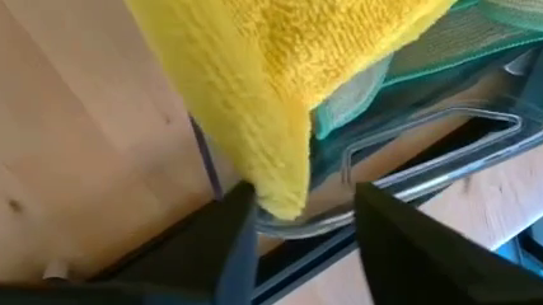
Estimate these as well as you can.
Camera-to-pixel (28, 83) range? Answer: The camera is 19.4 cm from pixel (28, 83).
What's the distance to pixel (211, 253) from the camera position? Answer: Pixel (211, 253) sits about 7.0 cm away.
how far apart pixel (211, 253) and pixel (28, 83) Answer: The distance is about 17.1 cm.
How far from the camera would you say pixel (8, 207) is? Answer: I'd estimate 21.2 cm.
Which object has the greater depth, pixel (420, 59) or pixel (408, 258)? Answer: Pixel (420, 59) is deeper.
